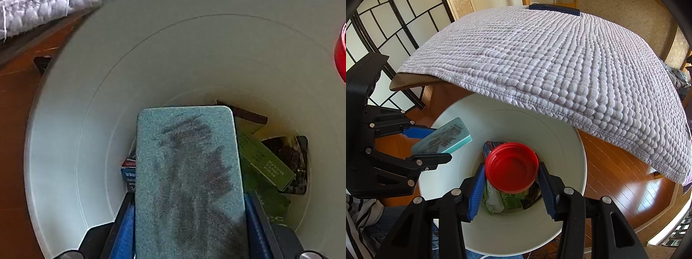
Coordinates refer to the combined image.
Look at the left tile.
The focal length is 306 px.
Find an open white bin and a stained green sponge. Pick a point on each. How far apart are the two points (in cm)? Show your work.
Open white bin: pixel (72, 124), depth ≈ 17.9 cm
Stained green sponge: pixel (191, 218), depth ≈ 10.1 cm
Gap in the image plane ≈ 8.0 cm
Depth gap = 17.9 - 10.1 = 7.8 cm
Straight-line distance = sqrt(gap in the image plane^2 + depth gap^2) = sqrt(8.0^2 + 7.8^2) = 11.2 cm
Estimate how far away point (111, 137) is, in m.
0.250
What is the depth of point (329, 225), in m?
0.255
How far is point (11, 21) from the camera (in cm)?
7.9
